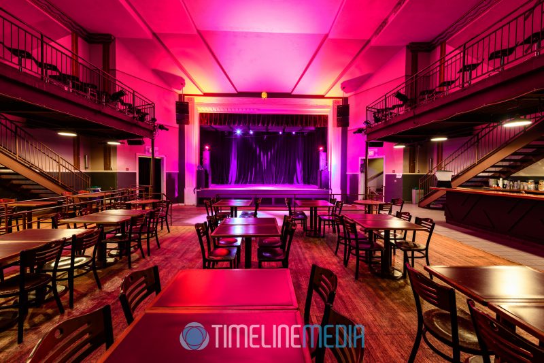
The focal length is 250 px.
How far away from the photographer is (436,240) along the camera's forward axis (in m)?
5.70

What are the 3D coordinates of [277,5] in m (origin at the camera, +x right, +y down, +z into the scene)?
(0.13, -4.46, 6.40)

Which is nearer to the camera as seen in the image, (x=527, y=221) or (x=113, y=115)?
(x=527, y=221)

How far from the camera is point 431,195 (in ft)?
31.8

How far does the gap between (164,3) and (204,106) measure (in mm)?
5450

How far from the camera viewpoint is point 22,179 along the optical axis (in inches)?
316

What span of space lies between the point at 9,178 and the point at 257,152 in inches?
459

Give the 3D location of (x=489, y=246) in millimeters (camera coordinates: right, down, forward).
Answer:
(4486, 1334, 5223)

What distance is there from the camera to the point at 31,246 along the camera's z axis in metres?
2.50

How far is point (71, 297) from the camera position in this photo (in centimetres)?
279

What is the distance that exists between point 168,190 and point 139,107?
3663 millimetres

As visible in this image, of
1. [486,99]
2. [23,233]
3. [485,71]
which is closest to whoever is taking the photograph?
[23,233]

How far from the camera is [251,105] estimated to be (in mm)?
11680

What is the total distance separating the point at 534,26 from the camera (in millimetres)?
7203

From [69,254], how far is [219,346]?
465cm

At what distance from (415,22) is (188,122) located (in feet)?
29.9

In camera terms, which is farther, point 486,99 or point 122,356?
point 486,99

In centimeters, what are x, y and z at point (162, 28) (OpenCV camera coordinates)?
(-321, -448, 743)

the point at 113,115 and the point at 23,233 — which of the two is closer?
the point at 23,233

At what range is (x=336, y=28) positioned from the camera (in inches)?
283

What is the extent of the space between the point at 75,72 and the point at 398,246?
10.8 m

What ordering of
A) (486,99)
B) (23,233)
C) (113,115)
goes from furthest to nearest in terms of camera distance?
1. (113,115)
2. (486,99)
3. (23,233)

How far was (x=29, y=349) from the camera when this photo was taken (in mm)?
2148
